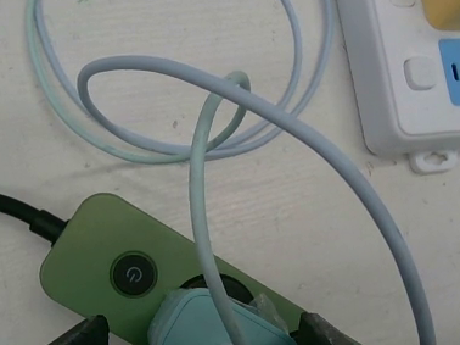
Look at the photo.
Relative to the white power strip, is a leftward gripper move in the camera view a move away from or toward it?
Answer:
away from
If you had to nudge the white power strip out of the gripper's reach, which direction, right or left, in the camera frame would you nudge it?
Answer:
right
